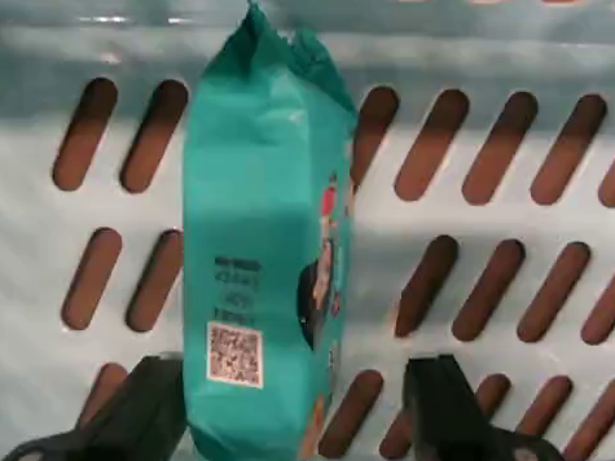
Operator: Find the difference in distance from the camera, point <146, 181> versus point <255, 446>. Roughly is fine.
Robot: 0.04 m
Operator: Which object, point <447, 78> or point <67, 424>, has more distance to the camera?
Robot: point <67, 424>
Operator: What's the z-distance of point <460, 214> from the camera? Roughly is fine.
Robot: 0.16 m
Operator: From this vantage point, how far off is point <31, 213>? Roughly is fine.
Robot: 0.16 m
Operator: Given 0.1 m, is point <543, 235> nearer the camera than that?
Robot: no
